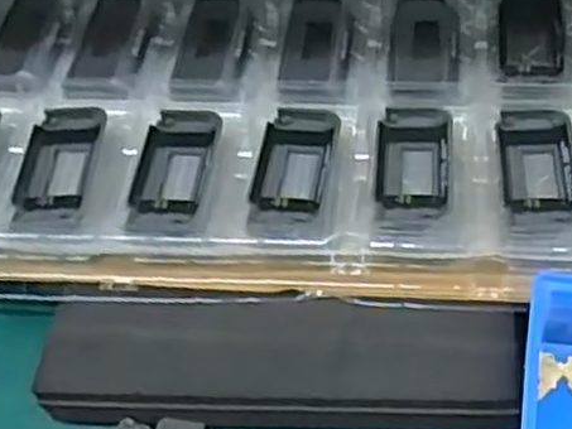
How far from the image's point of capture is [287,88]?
0.46m

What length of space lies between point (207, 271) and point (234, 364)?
45 mm

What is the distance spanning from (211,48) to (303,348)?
185mm

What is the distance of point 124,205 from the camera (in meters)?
0.43

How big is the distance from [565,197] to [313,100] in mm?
142

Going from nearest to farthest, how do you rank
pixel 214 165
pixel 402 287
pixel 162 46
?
1. pixel 402 287
2. pixel 214 165
3. pixel 162 46

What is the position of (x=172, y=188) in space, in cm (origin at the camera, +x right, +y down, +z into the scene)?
(-5.4, -1.3, 43.3)

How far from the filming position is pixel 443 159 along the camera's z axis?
41.4 cm

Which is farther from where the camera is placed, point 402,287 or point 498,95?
point 498,95

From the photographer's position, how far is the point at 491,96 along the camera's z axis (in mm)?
434

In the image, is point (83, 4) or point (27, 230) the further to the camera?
point (83, 4)

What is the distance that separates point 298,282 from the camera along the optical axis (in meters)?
0.40

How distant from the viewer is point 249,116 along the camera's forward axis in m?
0.45

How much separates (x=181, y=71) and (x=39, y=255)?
12.6 centimetres

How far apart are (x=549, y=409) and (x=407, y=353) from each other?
0.07m

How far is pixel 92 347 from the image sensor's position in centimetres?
41.2

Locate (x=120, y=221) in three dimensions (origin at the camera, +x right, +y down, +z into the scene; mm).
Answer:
(-76, 3, 419)

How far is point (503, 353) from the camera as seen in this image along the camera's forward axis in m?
0.38

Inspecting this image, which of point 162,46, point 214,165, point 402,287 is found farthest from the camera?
point 162,46

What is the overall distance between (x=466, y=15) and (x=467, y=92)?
0.196 ft

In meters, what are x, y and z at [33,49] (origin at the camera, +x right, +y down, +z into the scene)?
(-0.138, -0.092, 0.500)

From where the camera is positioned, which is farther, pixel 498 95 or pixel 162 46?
pixel 162 46

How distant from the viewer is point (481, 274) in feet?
1.26
